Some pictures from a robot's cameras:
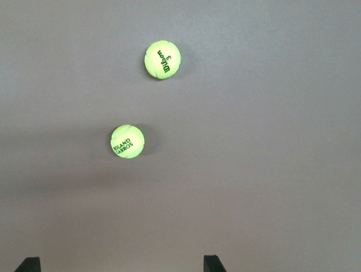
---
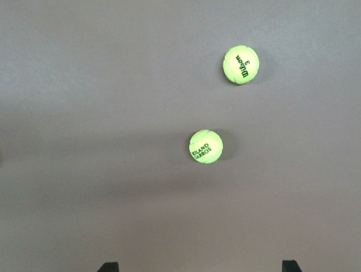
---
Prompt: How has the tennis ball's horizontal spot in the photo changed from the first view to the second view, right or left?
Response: right

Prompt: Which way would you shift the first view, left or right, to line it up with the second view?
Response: right

